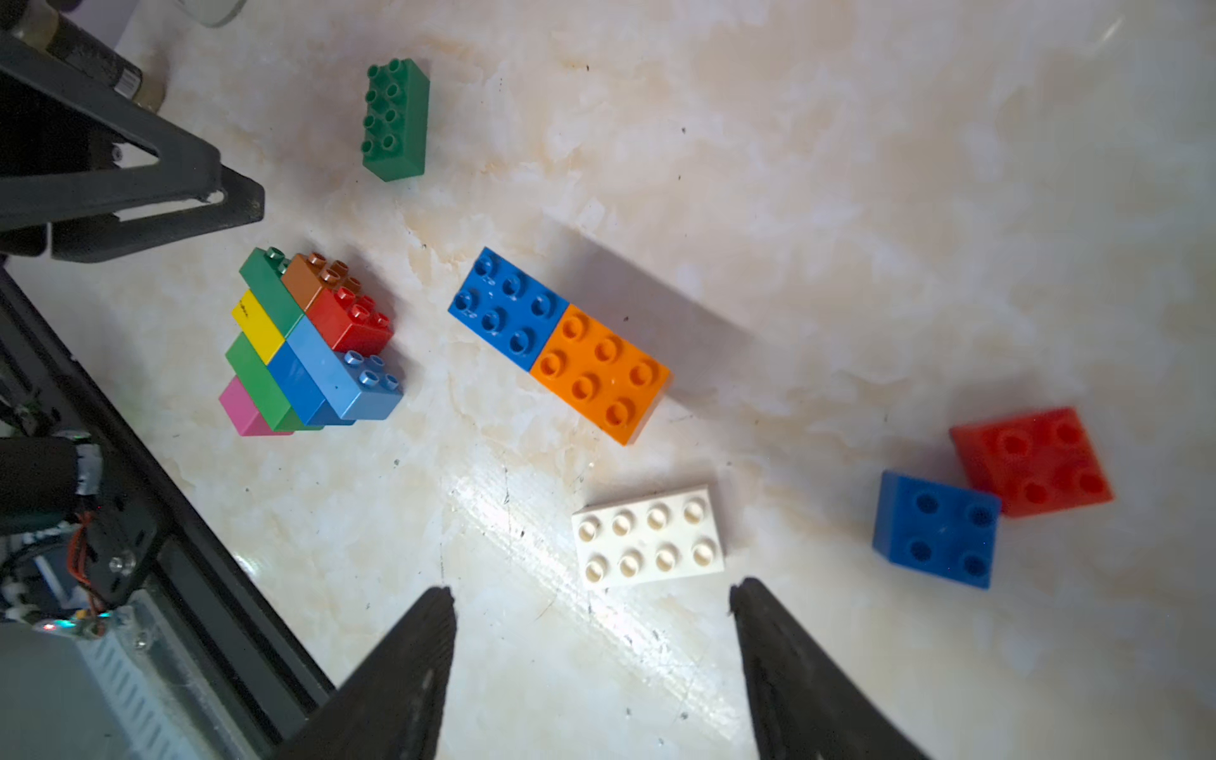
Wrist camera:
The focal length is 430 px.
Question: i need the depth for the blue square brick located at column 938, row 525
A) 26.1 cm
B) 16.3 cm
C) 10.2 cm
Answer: B

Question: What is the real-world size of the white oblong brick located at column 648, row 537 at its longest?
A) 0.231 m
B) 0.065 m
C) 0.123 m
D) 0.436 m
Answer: B

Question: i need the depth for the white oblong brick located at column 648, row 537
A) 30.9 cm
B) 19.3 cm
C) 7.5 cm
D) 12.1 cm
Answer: B

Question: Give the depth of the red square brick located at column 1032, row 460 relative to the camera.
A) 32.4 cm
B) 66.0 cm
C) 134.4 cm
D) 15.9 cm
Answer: D

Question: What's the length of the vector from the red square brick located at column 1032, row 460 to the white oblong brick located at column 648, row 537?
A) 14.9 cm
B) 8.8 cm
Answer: A

